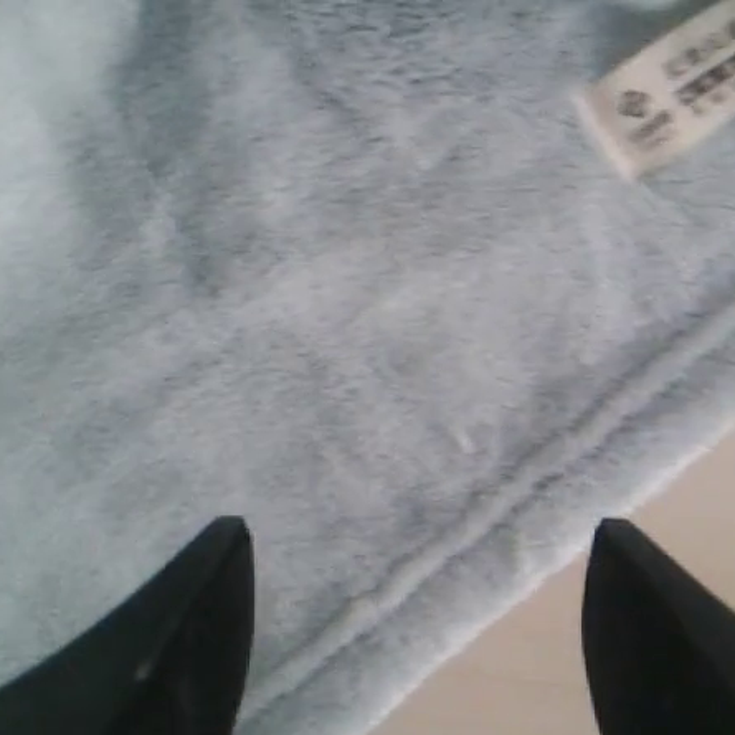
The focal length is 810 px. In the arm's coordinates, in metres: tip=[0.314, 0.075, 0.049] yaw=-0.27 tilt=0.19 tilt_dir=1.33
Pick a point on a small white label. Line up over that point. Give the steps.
Small white label: at (711, 75)
Spot straight below the gripper: (422, 468)
Offset right in the image ≈ 0.055 m
Offset up in the image ≈ 0.082 m
Image right, in the arm's axes = (cos(yaw), sin(yaw)) = (cos(-0.27), sin(-0.27)) = (0.964, -0.267)
Image up, in the arm's axes = (-sin(yaw), cos(yaw)) = (0.267, 0.964)
Move = offset right * image right + offset up * image up = 0.055 * (0.964, -0.267) + 0.082 * (0.267, 0.964) = (0.075, 0.064) m
New position = tip + move = (0.314, 0.075) + (0.075, 0.064) = (0.389, 0.139) m
Length of the move = sqrt(0.075^2 + 0.064^2) = 0.099 m
Already lined up (within 0.02 m)? 0.099 >= 0.02, so no
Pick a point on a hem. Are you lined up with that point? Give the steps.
Hem: at (615, 410)
Spot straight below the gripper: (422, 468)
Offset right in the image ≈ 0.041 m
Offset up in the image ≈ 0.013 m
Image right, in the arm's axes = (cos(yaw), sin(yaw)) = (cos(-0.27), sin(-0.27)) = (0.964, -0.267)
Image up, in the arm's axes = (-sin(yaw), cos(yaw)) = (0.267, 0.964)
Move = offset right * image right + offset up * image up = 0.041 * (0.964, -0.267) + 0.013 * (0.267, 0.964) = (0.043, 0.002) m
New position = tip + move = (0.314, 0.075) + (0.043, 0.002) = (0.357, 0.077) m
Length of the move = sqrt(0.043^2 + 0.002^2) = 0.043 m
Lined up (within 0.02 m)? 0.043 >= 0.02, so no
